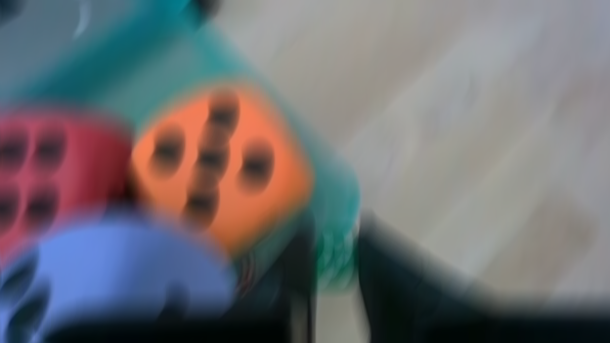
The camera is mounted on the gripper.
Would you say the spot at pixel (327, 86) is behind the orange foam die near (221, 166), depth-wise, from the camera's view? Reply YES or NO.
YES
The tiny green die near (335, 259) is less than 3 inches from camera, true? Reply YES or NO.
NO
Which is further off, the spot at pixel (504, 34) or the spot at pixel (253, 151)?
spot at pixel (504, 34)
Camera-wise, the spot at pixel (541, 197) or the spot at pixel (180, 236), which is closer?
spot at pixel (180, 236)
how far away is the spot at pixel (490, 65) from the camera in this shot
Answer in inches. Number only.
11.2
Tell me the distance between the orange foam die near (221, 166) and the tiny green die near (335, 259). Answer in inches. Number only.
3.5
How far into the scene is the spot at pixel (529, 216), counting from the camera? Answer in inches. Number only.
10.0
